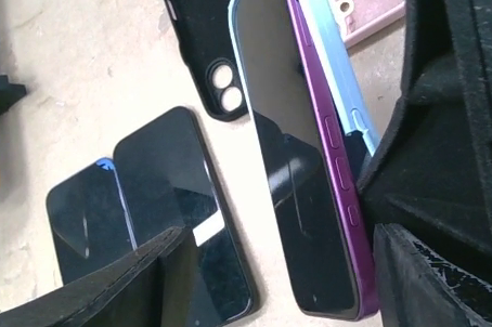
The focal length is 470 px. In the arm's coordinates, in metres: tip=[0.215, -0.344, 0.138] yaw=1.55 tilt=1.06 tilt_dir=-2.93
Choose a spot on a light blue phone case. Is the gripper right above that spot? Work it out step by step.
Light blue phone case: at (338, 65)
Going straight down, the gripper lands at: (311, 235)
Error right in the image: about 0.015 m
Error up in the image: about 0.058 m
Image right, in the arm's axes = (cos(yaw), sin(yaw)) = (cos(1.55), sin(1.55)) = (0.021, 1.000)
Image up, in the arm's axes = (-sin(yaw), cos(yaw)) = (-1.000, 0.021)
Move = error right * image right + error up * image up = 0.015 * (0.021, 1.000) + 0.058 * (-1.000, 0.021) = (-0.058, 0.016) m
New position = tip + move = (0.215, -0.344) + (-0.058, 0.016) = (0.157, -0.328) m
Length of the move = sqrt((-0.058)^2 + 0.016^2) = 0.060 m
Lined up (within 0.02 m)? 0.060 >= 0.02, so no
